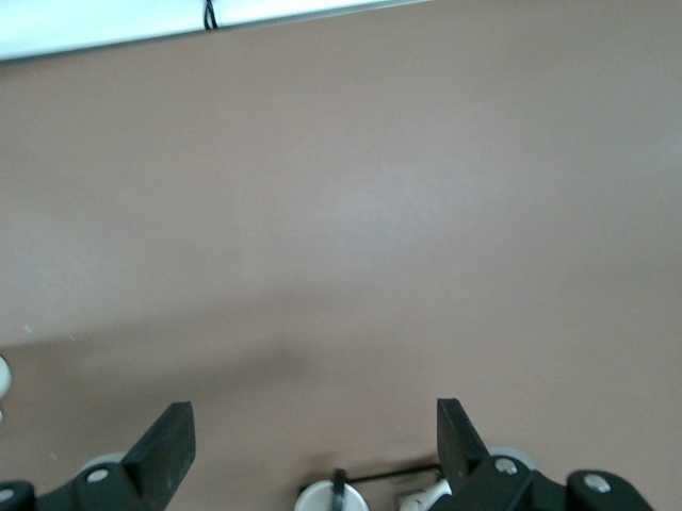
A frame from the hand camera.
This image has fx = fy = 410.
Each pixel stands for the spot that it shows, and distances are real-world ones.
The spot at pixel (x=108, y=121) to the spot at pixel (x=269, y=97), how far? A rough figure will do.
Approximately 0.23 m.
The spot at pixel (x=432, y=150) to the spot at pixel (x=461, y=39), how far? A rough figure will do.
Approximately 0.16 m.
The spot at pixel (x=407, y=149) to the spot at pixel (x=614, y=413), how far? A rough figure will do.
Approximately 0.50 m.
Range to the spot at pixel (x=108, y=121)? A rough figure will do.
Around 0.57 m.
Say the depth of the spot at pixel (x=611, y=405). A rough figure will do.
0.61 m, roughly.
Estimate the distance from the camera to the spot at pixel (x=269, y=97). A rough figure will do.
Maybe 0.57 m.
